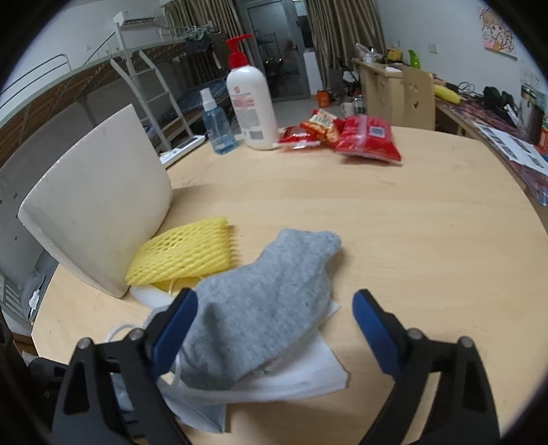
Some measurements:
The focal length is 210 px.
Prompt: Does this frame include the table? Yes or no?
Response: Yes.

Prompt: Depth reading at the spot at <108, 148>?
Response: I'd say 15.8 centimeters.

